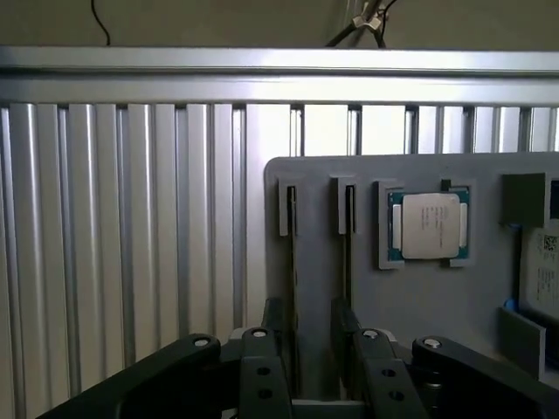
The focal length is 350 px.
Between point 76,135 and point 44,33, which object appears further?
point 44,33

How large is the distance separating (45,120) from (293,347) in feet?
0.763

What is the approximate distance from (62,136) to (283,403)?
243mm

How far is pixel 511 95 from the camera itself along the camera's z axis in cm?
23.8

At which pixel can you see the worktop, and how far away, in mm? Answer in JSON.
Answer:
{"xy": [132, 218], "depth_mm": 240}

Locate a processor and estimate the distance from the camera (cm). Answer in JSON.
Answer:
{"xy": [430, 225], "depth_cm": 22.1}

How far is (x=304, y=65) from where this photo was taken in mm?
233

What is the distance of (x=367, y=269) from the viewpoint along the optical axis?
23.7 cm

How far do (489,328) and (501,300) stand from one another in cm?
2.2

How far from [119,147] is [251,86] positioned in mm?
101

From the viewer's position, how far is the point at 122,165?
23.9 centimetres

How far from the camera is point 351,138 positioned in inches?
9.45

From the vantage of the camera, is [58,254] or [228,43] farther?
[228,43]

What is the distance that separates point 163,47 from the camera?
231 millimetres

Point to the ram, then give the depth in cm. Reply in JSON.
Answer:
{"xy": [293, 262], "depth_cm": 23.0}

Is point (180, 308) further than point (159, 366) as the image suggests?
Yes

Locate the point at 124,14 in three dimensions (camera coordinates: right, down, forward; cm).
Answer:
(-48.1, -62.1, 105.9)

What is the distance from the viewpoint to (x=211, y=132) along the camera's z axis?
238 mm

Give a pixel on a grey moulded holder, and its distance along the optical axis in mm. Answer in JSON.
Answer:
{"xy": [419, 305], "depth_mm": 240}

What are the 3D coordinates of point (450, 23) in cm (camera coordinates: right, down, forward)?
(53.0, -58.9, 105.0)

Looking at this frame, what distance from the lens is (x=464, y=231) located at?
0.731 feet
